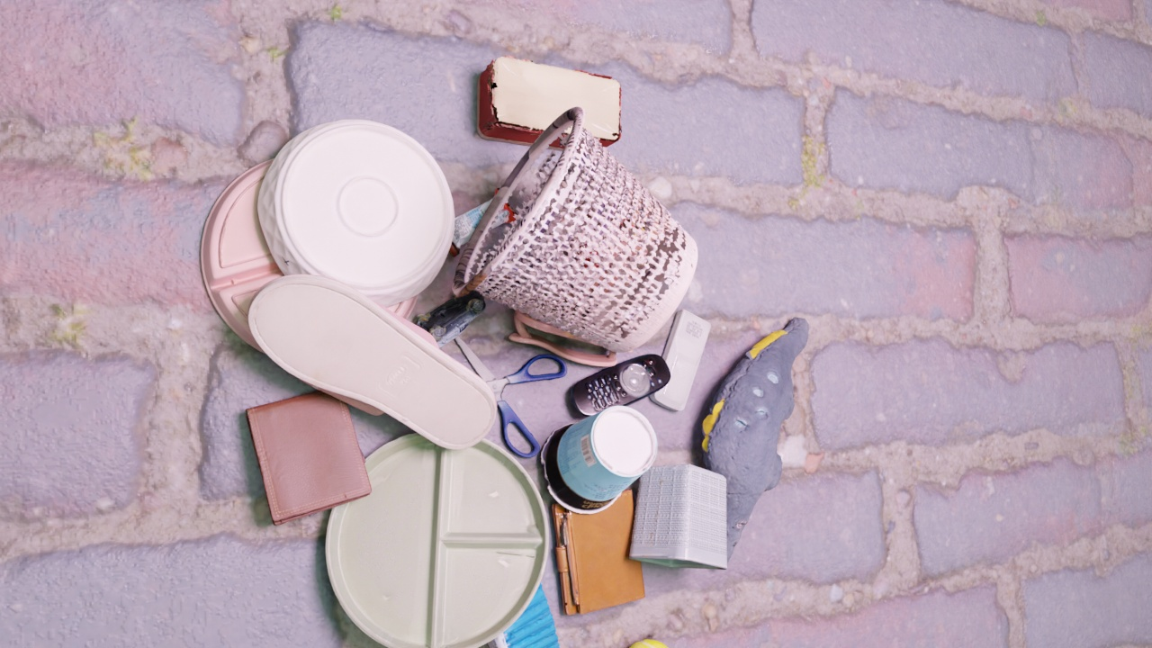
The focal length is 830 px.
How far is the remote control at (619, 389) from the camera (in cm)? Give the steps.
Edges: (567, 404), (669, 368)
True size across the view ≈ 13.2 cm
Size in pixels = √((669 − 567)² + (404 − 368)²) = 108 px
Depth = focal length × true size / size in pixels = 830 × 13.2 / 108 = 101.4 cm
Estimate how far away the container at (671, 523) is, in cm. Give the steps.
Edges: (677, 464), (677, 567)
True size across the view ≈ 12.2 cm
Size in pixels = 567 − 464 = 103 px
Depth = focal length × true size / size in pixels = 830 × 12.2 / 103 = 98.3 cm
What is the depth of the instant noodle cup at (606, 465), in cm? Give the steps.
Edges: (546, 483), (656, 436)
True size across the view ≈ 13.5 cm
Size in pixels = √((656 − 546)² + (483 − 436)²) = 120 px
Depth = focal length × true size / size in pixels = 830 × 13.5 / 120 = 93.4 cm
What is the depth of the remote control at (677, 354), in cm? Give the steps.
Edges: (695, 314), (664, 408)
True size across the view ≈ 12.6 cm
Size in pixels = √((695 − 664)² + (408 − 314)²) = 99 px
Depth = focal length × true size / size in pixels = 830 × 12.6 / 99 = 105.6 cm
